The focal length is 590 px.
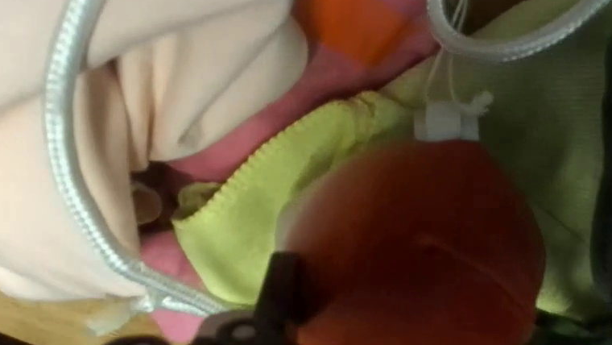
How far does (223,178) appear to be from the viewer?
0.651 feet

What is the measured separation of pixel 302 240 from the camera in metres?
0.154

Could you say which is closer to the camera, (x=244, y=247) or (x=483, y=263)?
(x=483, y=263)

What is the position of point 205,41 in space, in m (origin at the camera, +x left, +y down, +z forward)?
(0.022, -0.030, 0.136)

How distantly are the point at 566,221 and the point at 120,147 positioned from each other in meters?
0.133

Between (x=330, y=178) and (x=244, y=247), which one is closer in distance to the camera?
(x=330, y=178)

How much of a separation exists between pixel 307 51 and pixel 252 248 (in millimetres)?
67

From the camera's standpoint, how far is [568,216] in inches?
6.97

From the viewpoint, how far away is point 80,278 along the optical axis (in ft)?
0.627

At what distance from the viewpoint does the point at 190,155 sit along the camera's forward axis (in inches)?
7.55

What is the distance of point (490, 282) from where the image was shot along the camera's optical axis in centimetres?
13.8

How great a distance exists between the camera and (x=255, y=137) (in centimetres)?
19.1

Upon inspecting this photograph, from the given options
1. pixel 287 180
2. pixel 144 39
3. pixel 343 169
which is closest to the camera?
pixel 144 39

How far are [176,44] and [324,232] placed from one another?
57 millimetres

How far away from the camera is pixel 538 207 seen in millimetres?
181

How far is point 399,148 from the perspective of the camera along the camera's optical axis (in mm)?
161

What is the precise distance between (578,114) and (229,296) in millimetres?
128

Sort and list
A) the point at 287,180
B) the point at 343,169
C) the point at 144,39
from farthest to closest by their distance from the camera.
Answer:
1. the point at 287,180
2. the point at 343,169
3. the point at 144,39

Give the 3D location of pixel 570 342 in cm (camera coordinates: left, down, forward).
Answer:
(-8.3, 5.3, 17.8)

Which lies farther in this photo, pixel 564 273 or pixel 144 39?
pixel 564 273

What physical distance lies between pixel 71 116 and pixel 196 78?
0.030 m

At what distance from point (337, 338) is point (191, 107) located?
0.225ft

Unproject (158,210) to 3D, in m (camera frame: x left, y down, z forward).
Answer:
(0.050, 0.013, 0.206)
